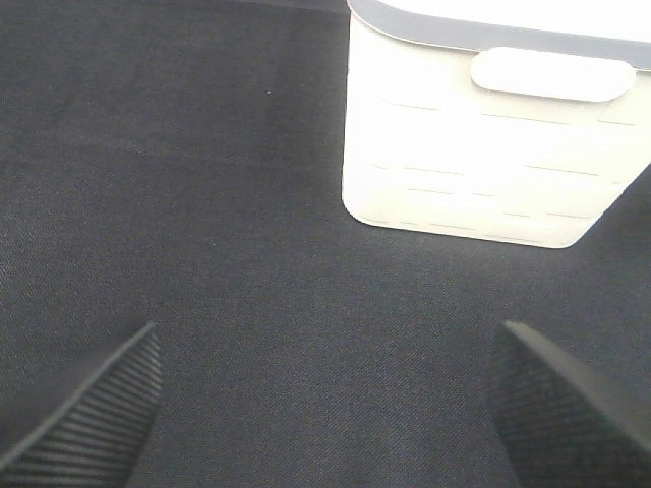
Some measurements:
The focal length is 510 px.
For a two-finger grasp, how wide is the moulded oval handle seen at <552, 74>? I need it in mm.
26

